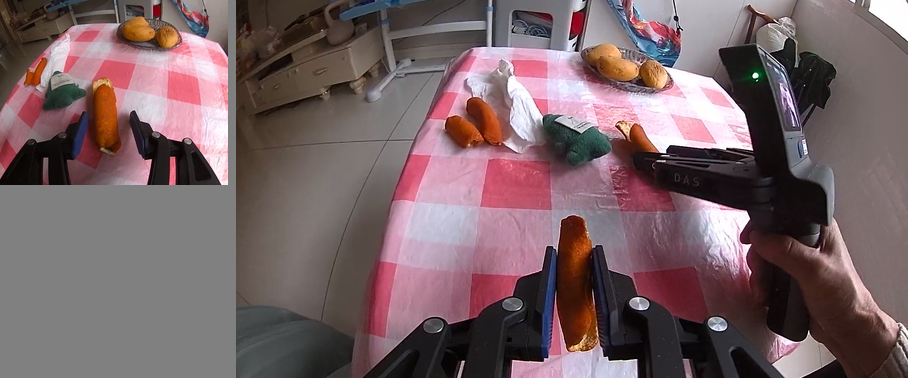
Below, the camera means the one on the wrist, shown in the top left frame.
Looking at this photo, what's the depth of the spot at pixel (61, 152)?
58mm
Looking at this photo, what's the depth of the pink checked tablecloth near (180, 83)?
143mm
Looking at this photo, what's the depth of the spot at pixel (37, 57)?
1091mm
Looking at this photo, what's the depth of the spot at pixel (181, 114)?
118mm
